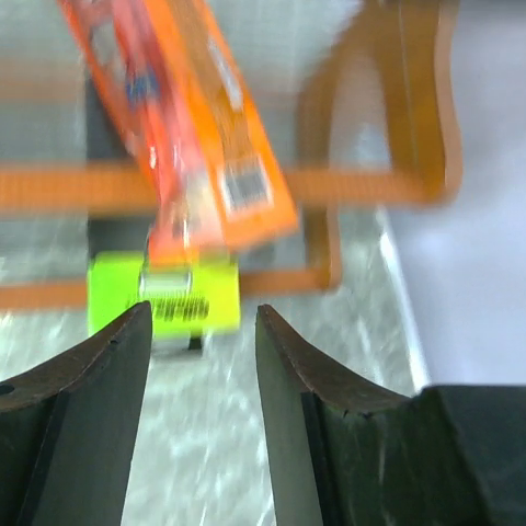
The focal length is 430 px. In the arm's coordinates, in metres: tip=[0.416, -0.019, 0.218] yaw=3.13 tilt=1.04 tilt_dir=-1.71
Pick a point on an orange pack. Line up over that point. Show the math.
Orange pack: pixel (170, 84)
Where the gripper would land: (167, 319)
Gap right in the image ≈ -0.010 m
Gap up in the image ≈ 0.098 m
Image right, in the arm's axes = (cos(yaw), sin(yaw)) = (cos(3.13), sin(3.13)) = (-1.000, 0.012)
Image up, in the arm's axes = (-sin(yaw), cos(yaw)) = (-0.012, -1.000)
Move = gap right × image right + gap up × image up = -0.010 × (-1.000, 0.012) + 0.098 × (-0.012, -1.000) = (0.009, -0.098) m
Target = tip + move = (0.416, -0.019) + (0.009, -0.098) = (0.425, -0.117) m
Length of the move = √(0.009² + (-0.098)²) = 0.098 m
Lined up before the move (within 0.02 m)? 0.098 ≥ 0.02, so no
